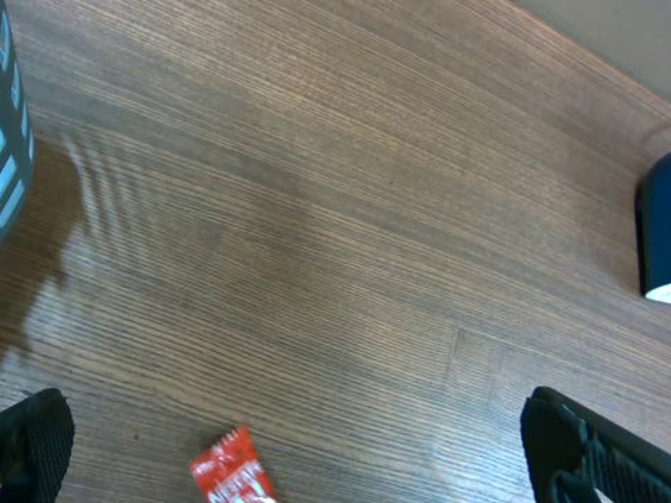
- gripper centering move for the red sachet: Left 3.5cm and down 12.9cm
- forward distance from the gripper tips along the approach axis to the red sachet: 8.6cm
